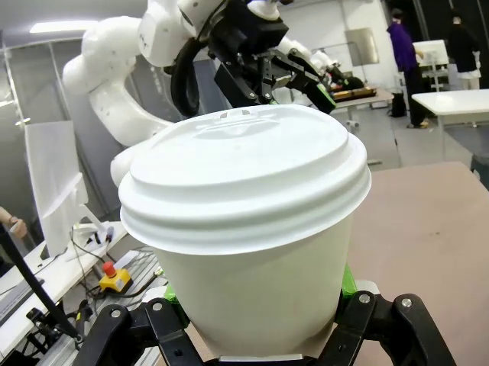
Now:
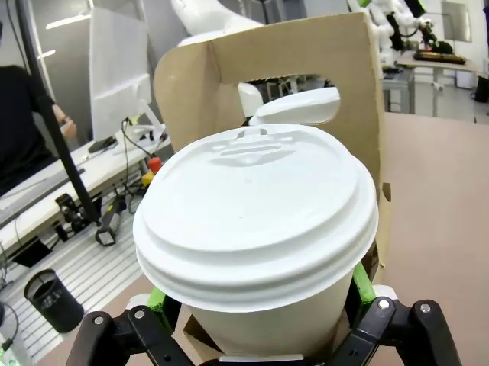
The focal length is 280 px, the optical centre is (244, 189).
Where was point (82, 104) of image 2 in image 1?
[17, 198]
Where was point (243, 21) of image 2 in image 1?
[167, 126]
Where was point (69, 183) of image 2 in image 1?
[33, 295]
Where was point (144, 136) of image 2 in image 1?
[91, 239]
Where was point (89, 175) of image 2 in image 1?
[51, 286]
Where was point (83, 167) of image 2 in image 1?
[42, 277]
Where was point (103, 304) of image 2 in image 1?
out of view
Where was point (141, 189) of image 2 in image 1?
[101, 292]
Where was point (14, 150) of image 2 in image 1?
out of view
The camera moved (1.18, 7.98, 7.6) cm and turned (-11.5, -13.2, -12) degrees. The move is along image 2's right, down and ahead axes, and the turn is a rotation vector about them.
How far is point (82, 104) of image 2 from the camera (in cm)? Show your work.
In image 1: (17, 198)
Lens distortion: too large to triangulate
Depth by eye ≈ 242.5 cm
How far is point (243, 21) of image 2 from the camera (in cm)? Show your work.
In image 1: (167, 126)
Lens distortion: too large to triangulate
Depth by eye ≈ 57.4 cm
